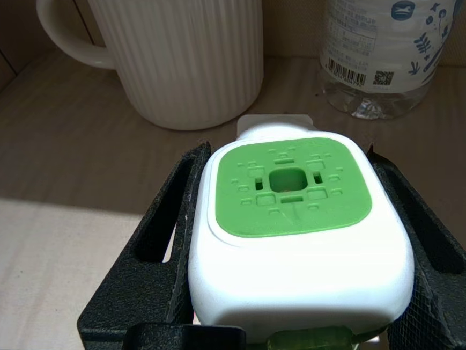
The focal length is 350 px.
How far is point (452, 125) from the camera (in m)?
0.205
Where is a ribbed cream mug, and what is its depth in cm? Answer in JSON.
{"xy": [182, 45], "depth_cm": 17.1}
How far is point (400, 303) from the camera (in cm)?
6.8
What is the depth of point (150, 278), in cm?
7.1
